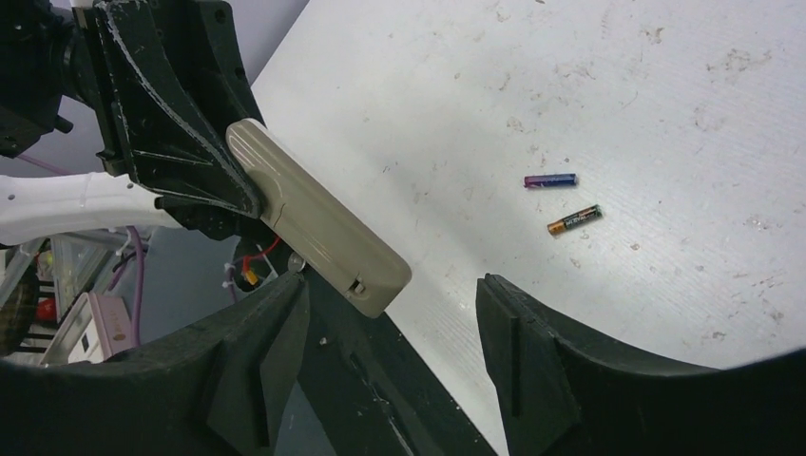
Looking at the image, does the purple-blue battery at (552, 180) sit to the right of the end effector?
yes
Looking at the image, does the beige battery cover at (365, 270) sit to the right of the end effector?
no
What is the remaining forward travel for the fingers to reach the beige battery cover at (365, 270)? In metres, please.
0.039 m
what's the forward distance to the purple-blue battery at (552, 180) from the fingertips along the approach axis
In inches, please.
7.0 in
